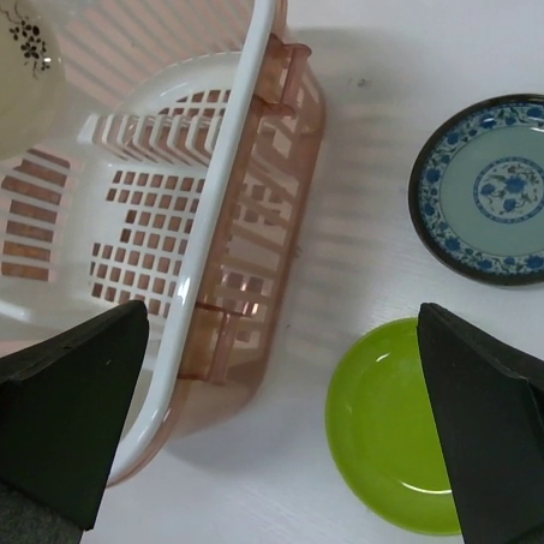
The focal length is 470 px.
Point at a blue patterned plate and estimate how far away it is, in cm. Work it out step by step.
Pixel: (519, 189)
Endpoints: (518, 95), (518, 284)
Size in the image = 284 - 95 = 189 px
Actual size ≈ 14.8 cm
Distance = focal length × actual size / size in the image = 470 × 14.8 / 189 = 36.8 cm
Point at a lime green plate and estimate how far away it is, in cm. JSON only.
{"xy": [380, 423], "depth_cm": 36.4}
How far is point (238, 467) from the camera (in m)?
0.41
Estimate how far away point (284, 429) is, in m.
0.40
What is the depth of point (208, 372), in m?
0.28
